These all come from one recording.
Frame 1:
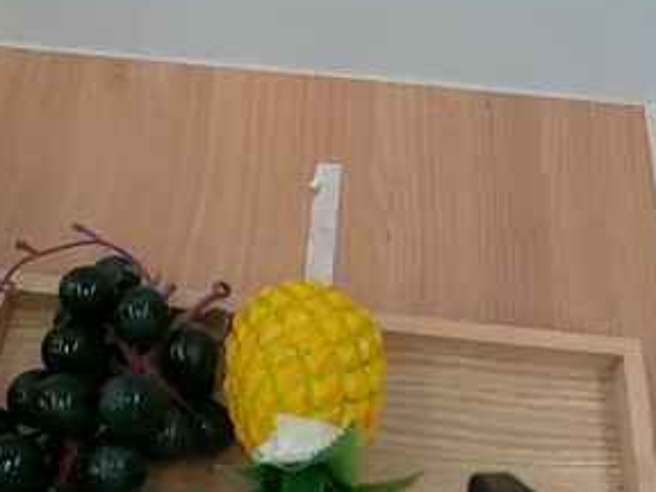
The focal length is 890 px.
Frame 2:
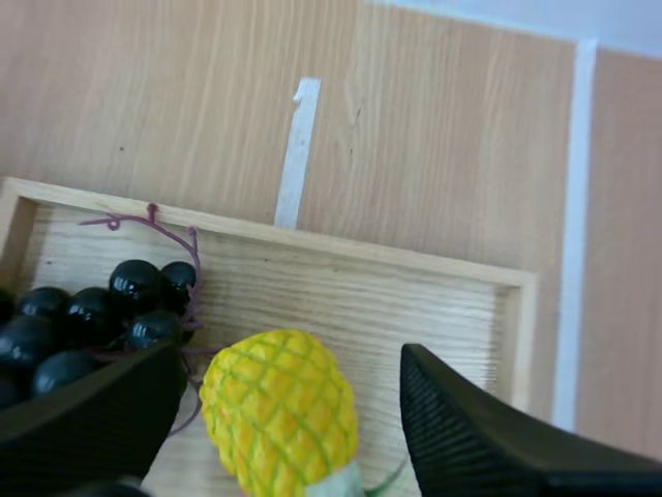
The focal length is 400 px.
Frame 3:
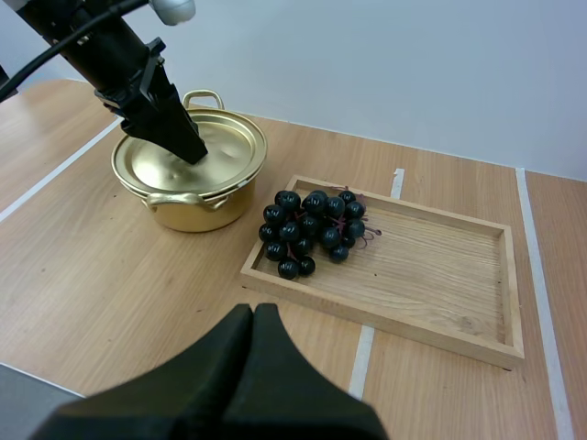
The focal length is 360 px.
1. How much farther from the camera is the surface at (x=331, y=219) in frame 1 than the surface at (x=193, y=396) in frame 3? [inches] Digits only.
13.8
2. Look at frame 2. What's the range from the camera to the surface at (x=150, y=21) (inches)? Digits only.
9.0
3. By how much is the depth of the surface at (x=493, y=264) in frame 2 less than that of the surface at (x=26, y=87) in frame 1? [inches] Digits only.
8.6
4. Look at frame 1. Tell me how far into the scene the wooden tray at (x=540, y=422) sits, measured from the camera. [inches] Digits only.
13.6
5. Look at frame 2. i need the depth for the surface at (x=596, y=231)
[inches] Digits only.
9.1
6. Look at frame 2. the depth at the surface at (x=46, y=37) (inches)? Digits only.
8.8
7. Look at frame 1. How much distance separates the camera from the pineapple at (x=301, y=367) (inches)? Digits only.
11.4
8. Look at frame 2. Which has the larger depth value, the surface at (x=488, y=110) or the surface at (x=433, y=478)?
surface at (x=488, y=110)
